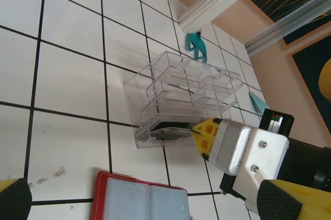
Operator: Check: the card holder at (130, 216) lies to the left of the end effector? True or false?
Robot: True
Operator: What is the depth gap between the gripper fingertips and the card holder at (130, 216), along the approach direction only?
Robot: 0.118 metres
